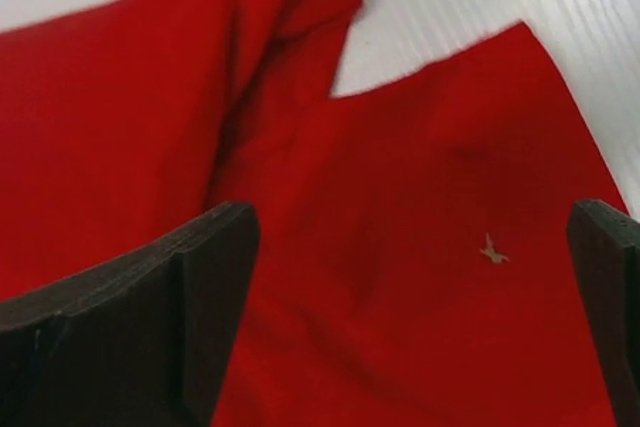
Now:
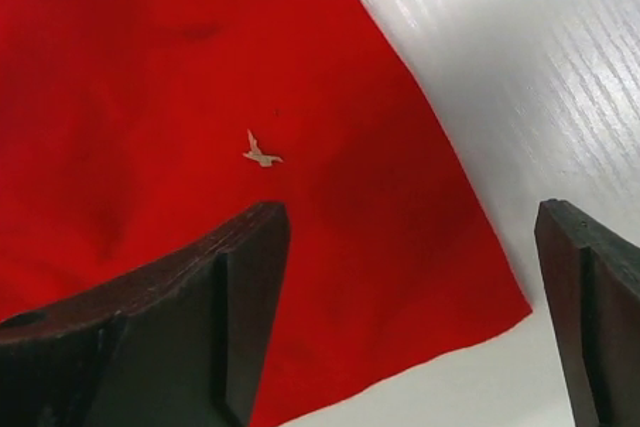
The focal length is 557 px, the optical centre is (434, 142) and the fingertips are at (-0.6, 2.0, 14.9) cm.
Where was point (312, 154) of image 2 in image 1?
[534, 258]
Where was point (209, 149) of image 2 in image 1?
[454, 242]
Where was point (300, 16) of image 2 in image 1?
[548, 153]
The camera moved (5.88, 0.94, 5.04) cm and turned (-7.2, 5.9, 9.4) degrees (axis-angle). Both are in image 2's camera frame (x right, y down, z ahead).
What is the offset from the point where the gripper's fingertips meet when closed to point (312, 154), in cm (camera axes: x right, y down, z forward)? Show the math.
In image 1: (534, 258)
Lens distortion: small
With the camera's turn undone = (534, 258) rotated by (7.2, -5.9, -9.4) degrees = (486, 173)
Parallax in x = 486 - 312 = 174 px
Pixels from centre = 486 - 434 = 52 px
Depth = (focal length · move right - pixels from centre · move ahead) / parallax = (557 · 5.88 - 52 · 5.04) / 174 = (3275.16 - 262.08) / 174 = 3013.08 / 174 = 17.3 cm
Right of the camera = (x - centre x) · depth / focal length = (312 - 434) · 17.3 / 557 = -3.8 cm
Down from the camera = (y - centre y) · depth / focal length = (154 - 142) · 17.3 / 557 = 0.4 cm
From the fingertips = (right, down, depth) - fingertips = (-3.8, 0.4, 17.3) - (-0.6, 2.0, 14.9) = (-3.2, -1.6, 2.4) cm
Between the fingers? no
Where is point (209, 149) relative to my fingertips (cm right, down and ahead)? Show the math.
In image 1: (454, 242)
Lens distortion: small
With the camera's turn undone = (454, 242) rotated by (7.2, -5.9, -9.4) degrees = (407, 171)
Parallax in x = 407 - 209 = 198 px
Pixels from centre = 407 - 434 = -27 px
Depth = (focal length · move right - pixels from centre · move ahead) / parallax = (557 · 5.88 - (-27) · 5.04) / 198 = (3275.16 - (-136.08)) / 198 = 3411.24 / 198 = 17.2 cm
Right of the camera = (x - centre x) · depth / focal length = (209 - 434) · 17.2 / 557 = -6.9 cm
Down from the camera = (y - centre y) · depth / focal length = (149 - 142) · 17.2 / 557 = 0.2 cm
From the fingertips = (right, down, depth) - fingertips = (-6.9, 0.2, 17.2) - (-0.6, 2.0, 14.9) = (-6.3, -1.8, 2.3) cm
Between the fingers? no
